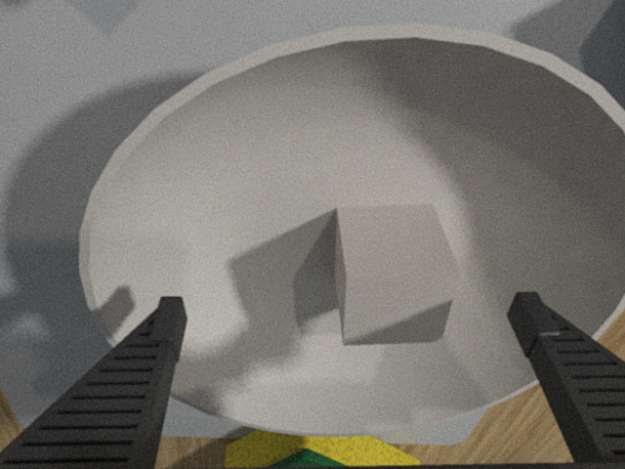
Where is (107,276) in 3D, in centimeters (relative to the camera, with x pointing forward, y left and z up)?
(15.5, 6.9, -1.4)

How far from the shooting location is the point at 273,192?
17.2 centimetres

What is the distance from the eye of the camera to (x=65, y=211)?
178mm

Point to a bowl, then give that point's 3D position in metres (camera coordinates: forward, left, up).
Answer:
(362,138), at (0.159, -0.017, 0.032)

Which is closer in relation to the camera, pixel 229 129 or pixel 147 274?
pixel 229 129

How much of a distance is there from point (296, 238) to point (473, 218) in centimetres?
6.9

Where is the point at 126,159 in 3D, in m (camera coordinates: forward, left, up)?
(0.122, 0.049, 0.020)

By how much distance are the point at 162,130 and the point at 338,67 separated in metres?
0.049

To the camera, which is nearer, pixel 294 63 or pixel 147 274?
pixel 294 63

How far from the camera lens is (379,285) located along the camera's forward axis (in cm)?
15.4

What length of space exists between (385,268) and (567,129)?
0.217 ft

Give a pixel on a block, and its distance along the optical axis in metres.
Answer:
(393, 275), 0.151 metres

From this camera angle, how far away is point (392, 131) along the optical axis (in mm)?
158

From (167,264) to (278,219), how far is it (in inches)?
1.79

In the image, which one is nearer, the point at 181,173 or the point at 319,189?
the point at 181,173

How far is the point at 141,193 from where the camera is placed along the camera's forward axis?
14.4 cm

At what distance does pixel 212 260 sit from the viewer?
0.189 meters

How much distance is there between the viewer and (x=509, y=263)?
19.2 cm

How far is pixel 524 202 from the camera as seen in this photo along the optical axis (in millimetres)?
171
